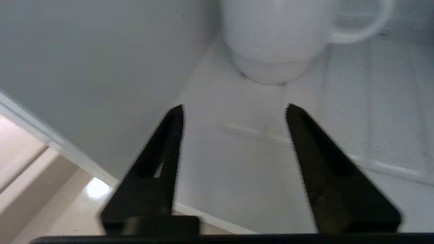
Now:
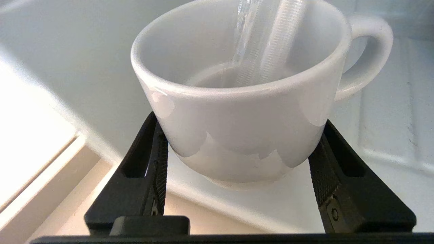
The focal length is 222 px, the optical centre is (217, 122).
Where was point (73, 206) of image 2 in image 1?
[48, 223]
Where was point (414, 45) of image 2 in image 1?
[415, 50]
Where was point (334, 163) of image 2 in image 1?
on the gripper
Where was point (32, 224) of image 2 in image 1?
out of view
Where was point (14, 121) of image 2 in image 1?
out of view
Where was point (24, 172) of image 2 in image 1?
out of view
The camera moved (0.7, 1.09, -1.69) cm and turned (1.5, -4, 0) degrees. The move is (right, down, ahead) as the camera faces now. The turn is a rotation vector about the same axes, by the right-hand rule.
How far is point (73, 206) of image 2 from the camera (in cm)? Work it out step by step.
Match in image 1: (48, 223)
Lens distortion: small
With the camera's turn undone = (48, 223) rotated by (-1.5, 4, 0) degrees = (69, 225)
Parallax in y = 225 - 206 = 19 px
Pixels from centre = 225 - 122 = 103 px
Depth = (focal length · move down - pixels from centre · move ahead) / parallax = (222 · 1.09 - 103 · (-1.69)) / 19 = (241.98 - (-174.07)) / 19 = 416.05 / 19 = 21.9 cm
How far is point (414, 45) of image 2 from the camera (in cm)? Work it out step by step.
Match in image 1: (415, 50)
Lens distortion: small
With the camera's turn undone = (415, 50) rotated by (-1.5, 4, 0) degrees = (443, 52)
Parallax in x = 443 - 414 = 29 px
Pixels from centre = 443 - 217 = 226 px
Depth = (focal length · move right - pixels from centre · move ahead) / parallax = (222 · 0.7 - 226 · (-1.69)) / 29 = (155.4 - (-381.94)) / 29 = 537.34 / 29 = 18.5 cm
